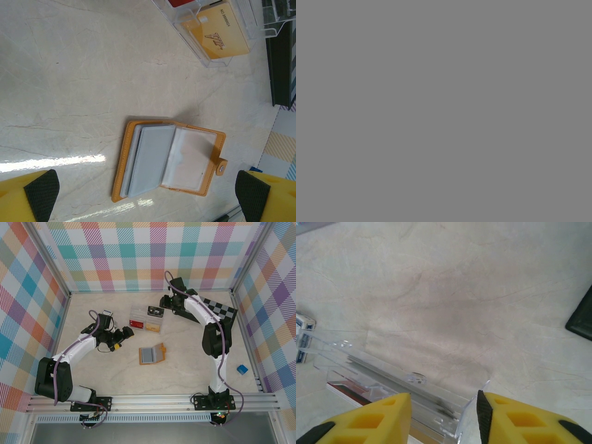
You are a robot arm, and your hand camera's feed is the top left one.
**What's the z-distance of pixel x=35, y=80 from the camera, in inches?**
Roughly 5.4 in

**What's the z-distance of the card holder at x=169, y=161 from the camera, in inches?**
Roughly 10.3 in

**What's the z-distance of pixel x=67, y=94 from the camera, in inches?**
Roughly 6.2 in

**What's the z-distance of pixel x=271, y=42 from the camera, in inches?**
Roughly 15.2 in

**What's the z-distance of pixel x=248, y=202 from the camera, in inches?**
Roughly 3.2 in

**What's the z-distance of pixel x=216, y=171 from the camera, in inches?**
Roughly 10.4 in

